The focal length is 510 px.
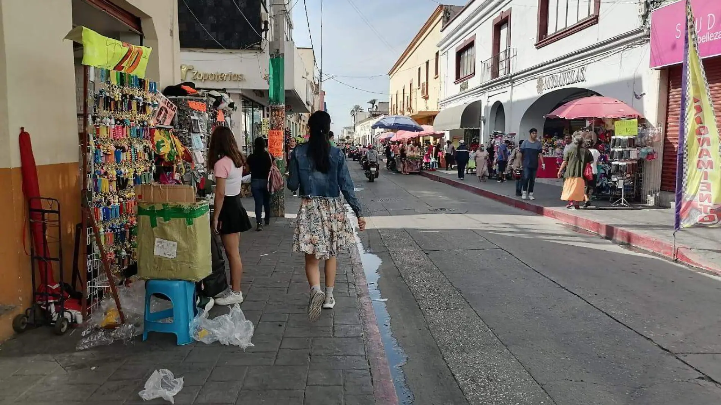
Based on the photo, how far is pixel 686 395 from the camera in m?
3.51

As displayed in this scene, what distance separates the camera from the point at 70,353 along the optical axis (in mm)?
3863

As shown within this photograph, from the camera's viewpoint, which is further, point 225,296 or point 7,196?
point 225,296

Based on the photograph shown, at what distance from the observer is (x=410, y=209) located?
13023 mm

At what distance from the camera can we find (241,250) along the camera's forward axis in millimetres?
7727

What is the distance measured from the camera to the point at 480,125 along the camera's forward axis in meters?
25.5

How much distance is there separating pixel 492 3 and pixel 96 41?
21.4 m

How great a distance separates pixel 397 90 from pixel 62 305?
50.2 metres

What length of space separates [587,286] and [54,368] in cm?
544

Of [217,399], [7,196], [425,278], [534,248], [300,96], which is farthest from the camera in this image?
[300,96]

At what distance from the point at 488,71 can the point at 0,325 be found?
22898 millimetres

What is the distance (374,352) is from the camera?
4.00 m

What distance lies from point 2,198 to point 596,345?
501 centimetres

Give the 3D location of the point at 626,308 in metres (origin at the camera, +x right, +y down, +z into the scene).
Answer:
(2.74, 1.10, 5.27)

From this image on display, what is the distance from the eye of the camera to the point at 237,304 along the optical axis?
15.7ft

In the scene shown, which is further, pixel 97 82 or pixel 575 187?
pixel 575 187

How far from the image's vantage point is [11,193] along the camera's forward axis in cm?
405

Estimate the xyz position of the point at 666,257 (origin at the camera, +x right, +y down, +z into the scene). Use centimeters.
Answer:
(463, 83, 774)

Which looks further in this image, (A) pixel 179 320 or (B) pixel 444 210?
(B) pixel 444 210

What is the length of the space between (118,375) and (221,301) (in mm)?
1600

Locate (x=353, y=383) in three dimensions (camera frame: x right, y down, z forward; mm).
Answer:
(-50, 1227, 3461)

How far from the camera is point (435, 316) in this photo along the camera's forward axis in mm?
5152

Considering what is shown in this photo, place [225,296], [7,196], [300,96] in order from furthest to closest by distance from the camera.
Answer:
1. [300,96]
2. [225,296]
3. [7,196]
